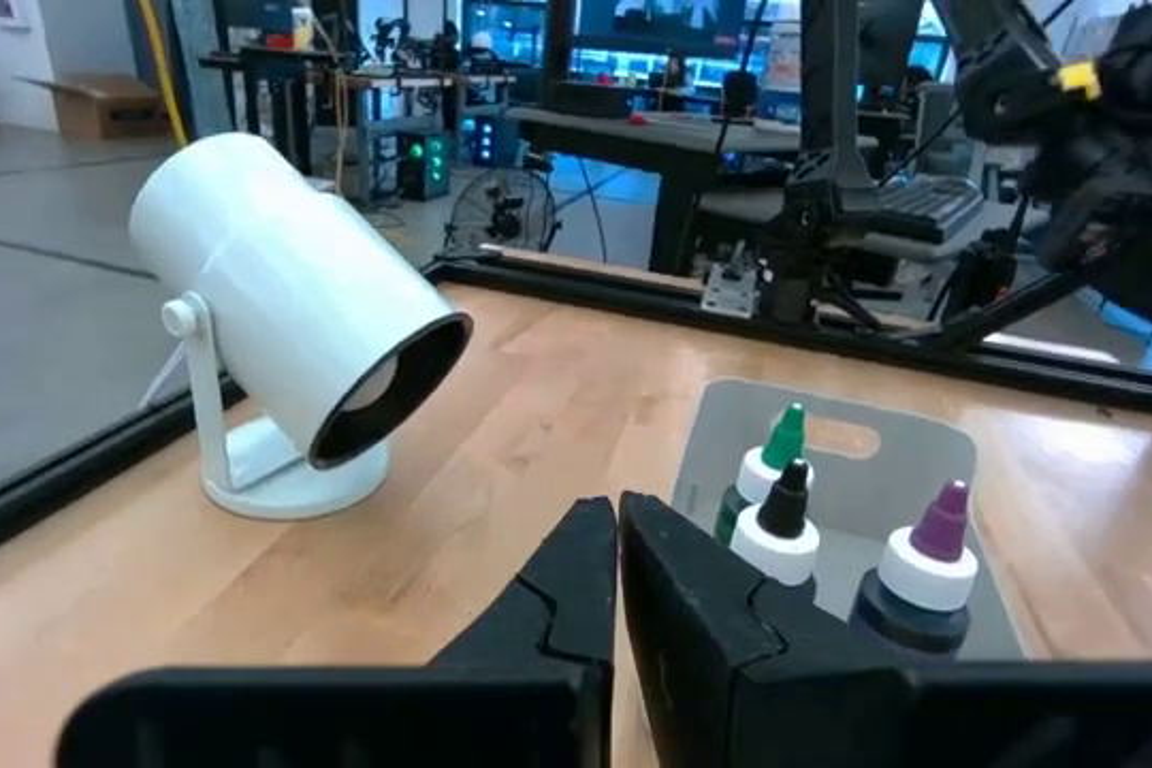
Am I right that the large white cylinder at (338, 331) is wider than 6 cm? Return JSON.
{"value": true}
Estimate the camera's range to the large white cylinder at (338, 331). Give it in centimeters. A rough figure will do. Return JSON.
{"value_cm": 31}
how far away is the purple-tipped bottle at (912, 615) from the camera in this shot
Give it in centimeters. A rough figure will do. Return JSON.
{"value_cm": 23}
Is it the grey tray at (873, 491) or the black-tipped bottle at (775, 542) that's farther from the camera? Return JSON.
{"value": "grey tray"}
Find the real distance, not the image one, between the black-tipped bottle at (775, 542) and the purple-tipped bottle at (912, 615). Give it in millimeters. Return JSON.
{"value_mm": 50}
